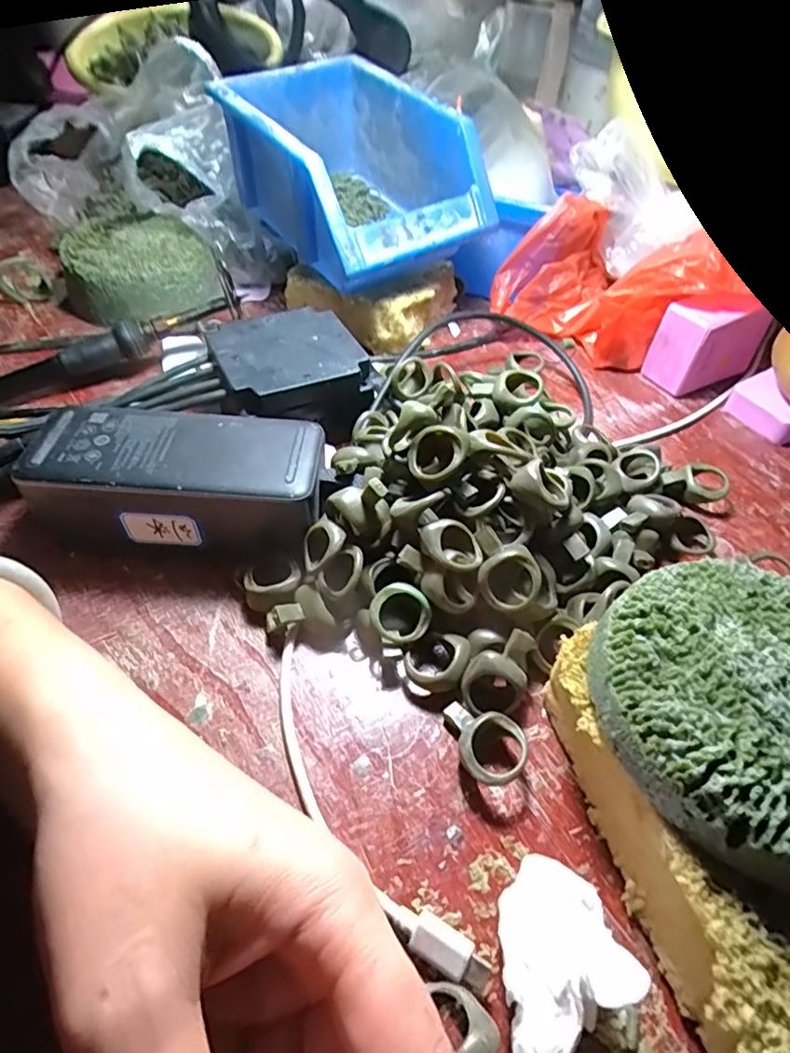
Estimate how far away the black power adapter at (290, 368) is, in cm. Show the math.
Endpoints: (216, 367), (373, 368)
Physical size: about 9.2 cm
Apparent size = sqrt((373 - 216)^2 + (368 - 367)^2) = 157 px
Focal length: about 560 px
Distance from the camera = focal length * physical size / apparent size = 560 * 9.2 / 157 = 32.8 cm
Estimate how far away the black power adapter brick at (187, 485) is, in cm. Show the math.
Endpoints: (13, 467), (320, 489)
Physical size: about 14.8 cm
Apparent size = sqrt((320 - 13)^2 + (489 - 467)^2) = 308 px
Distance from the camera = focal length * physical size / apparent size = 560 * 14.8 / 308 = 26.9 cm
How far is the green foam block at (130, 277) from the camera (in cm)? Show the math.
Endpoints: (63, 270), (219, 270)
Physical size: about 11.6 cm
Apparent size = 219 - 63 = 156 px
Distance from the camera = focal length * physical size / apparent size = 560 * 11.6 / 156 = 41.6 cm
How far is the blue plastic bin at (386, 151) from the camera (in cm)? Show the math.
Endpoints: (240, 201), (476, 132)
Physical size: about 17.5 cm
Apparent size = sqrt((476 - 240)^2 + (201 - 132)^2) = 246 px
Distance from the camera = focal length * physical size / apparent size = 560 * 17.5 / 246 = 39.8 cm
